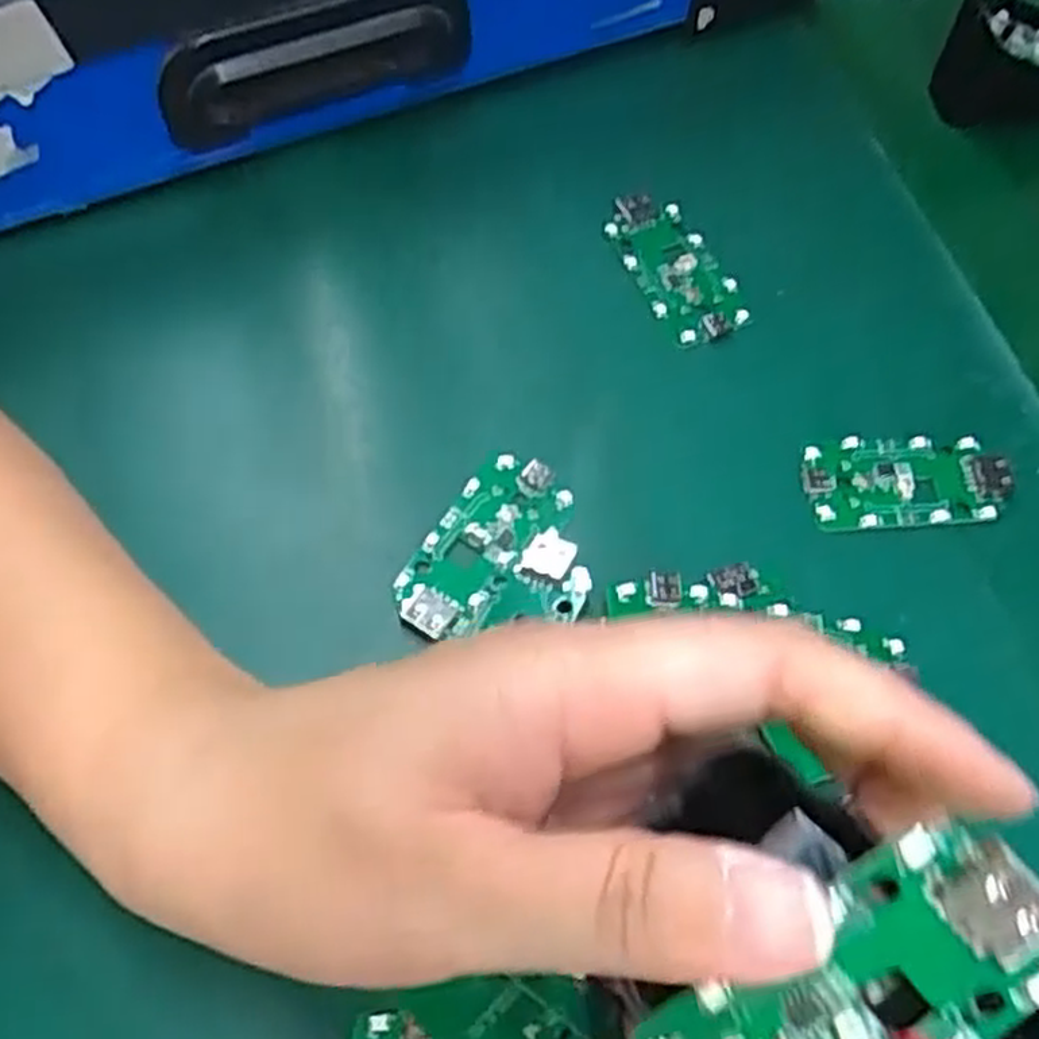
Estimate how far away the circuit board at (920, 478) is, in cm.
31.4
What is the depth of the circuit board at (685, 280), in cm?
35.0
